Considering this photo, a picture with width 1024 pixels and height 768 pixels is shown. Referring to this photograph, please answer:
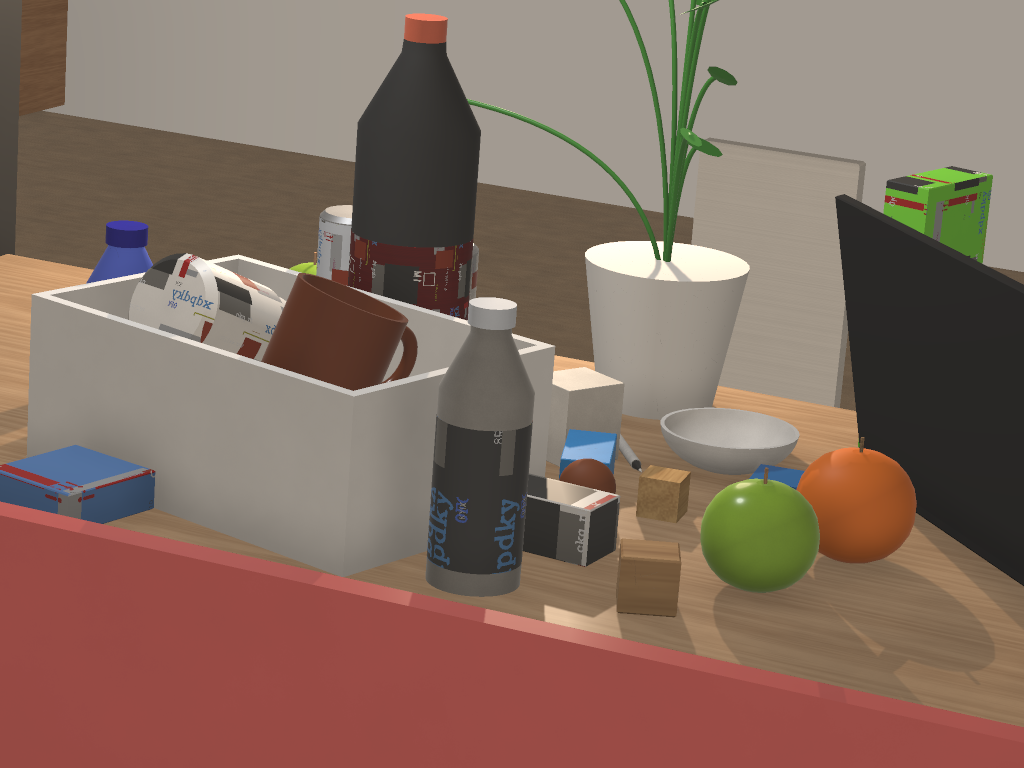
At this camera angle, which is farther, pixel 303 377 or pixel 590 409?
pixel 590 409

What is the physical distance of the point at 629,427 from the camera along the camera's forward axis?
2.289m

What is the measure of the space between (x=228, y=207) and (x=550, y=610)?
4889 millimetres

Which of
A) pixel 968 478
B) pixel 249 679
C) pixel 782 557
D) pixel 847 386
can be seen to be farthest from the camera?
pixel 847 386

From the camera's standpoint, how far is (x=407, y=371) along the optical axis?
2.057 m

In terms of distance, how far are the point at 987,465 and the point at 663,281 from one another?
1.153ft

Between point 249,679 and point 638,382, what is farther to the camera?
point 638,382

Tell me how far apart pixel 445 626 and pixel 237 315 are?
527mm

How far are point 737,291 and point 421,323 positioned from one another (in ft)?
1.008

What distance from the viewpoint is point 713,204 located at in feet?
17.590

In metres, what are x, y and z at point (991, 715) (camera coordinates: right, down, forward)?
(0.281, 0.194, 1.778)

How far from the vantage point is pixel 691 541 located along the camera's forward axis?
2.043 metres

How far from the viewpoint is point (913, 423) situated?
6.905 feet

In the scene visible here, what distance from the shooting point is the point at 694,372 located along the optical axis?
230.5 cm

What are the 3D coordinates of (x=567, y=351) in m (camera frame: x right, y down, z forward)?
(0.105, -0.062, 5.759)

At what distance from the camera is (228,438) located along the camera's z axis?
1.970 m

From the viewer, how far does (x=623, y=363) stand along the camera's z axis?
230.5 centimetres
